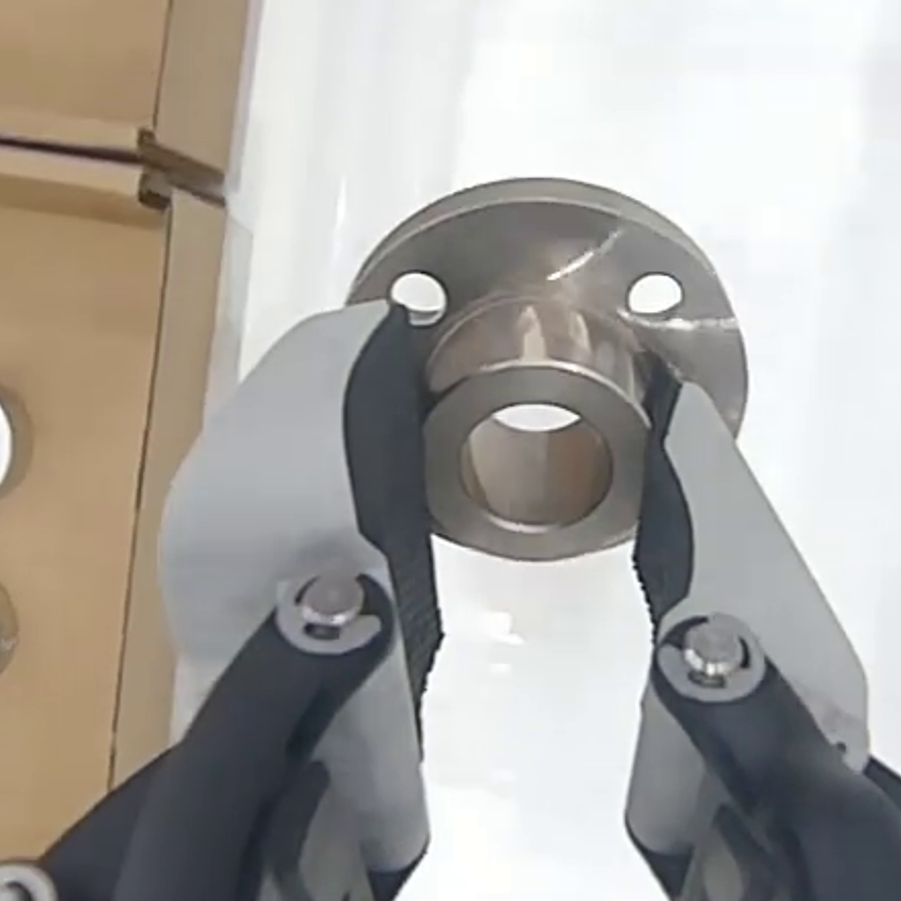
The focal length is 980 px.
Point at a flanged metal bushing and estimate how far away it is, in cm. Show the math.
Pixel: (556, 299)
Opposite edges: (427, 409), (727, 301)
Apparent size = √((727 − 427)² + (409 − 301)²) = 319 px
Actual size ≈ 4.1 cm
Distance = focal length × actual size ÷ apparent size = 980 × 4.1 ÷ 319 = 12.6 cm
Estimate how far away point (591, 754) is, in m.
0.355
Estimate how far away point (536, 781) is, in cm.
35.7
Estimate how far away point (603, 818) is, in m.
0.356
